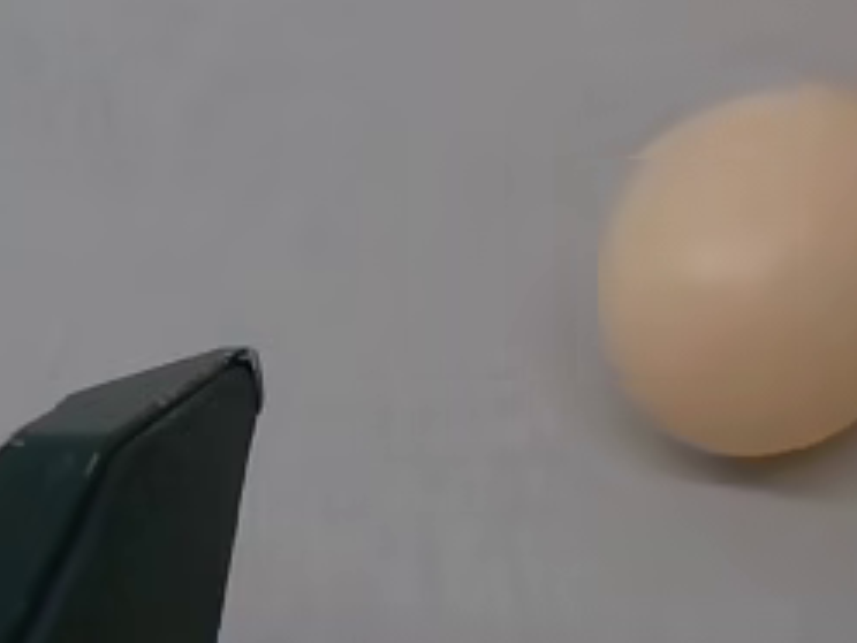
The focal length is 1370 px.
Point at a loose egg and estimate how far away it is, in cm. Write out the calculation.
Position in the image: (782, 267)
Opposite edges: (779, 88), (779, 454)
Size in pixels = 454 - 88 = 366 px
Real size ~ 4.2 cm
Depth = focal length * real size / size in pixels = 1370 * 4.2 / 366 = 15.7 cm
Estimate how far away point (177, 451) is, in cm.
8.5
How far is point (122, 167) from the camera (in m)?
0.206
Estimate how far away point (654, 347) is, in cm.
15.2
